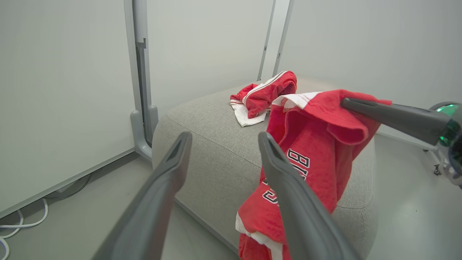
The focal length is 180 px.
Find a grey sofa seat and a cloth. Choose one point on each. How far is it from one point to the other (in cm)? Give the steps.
Grey sofa seat: pixel (225, 161), depth: about 36.4 cm
Cloth: pixel (251, 103), depth: about 43.8 cm
Gap across the image: about 14.2 cm
Depth gap = 43.8 - 36.4 = 7.4 cm
Total distance = sqrt(gap across the image^2 + depth gap^2) = sqrt(14.2^2 + 7.4^2) = 16.0 cm
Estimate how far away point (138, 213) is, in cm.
5.9
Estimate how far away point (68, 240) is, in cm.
46.5
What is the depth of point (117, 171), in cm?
71.5
